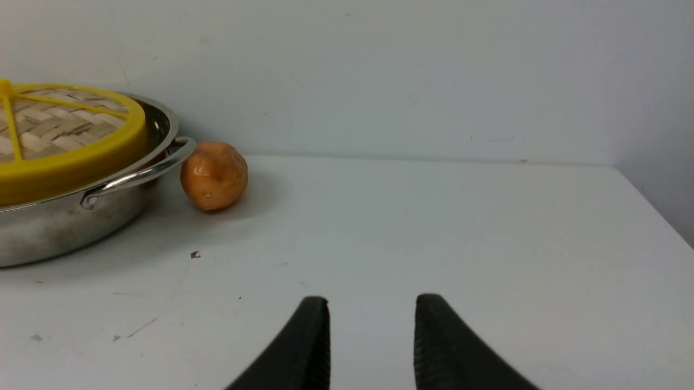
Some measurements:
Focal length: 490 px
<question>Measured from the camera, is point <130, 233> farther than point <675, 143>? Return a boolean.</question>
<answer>False</answer>
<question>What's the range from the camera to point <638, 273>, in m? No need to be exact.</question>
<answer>0.38 m from the camera.</answer>
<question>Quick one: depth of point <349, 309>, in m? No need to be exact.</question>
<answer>It's about 0.34 m away.</answer>
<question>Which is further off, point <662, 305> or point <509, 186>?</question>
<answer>Point <509, 186> is deeper.</answer>
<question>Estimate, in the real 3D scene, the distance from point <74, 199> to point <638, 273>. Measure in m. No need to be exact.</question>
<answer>My estimate is 0.42 m.</answer>
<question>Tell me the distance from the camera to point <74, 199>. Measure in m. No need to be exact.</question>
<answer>The depth is 0.35 m.</answer>
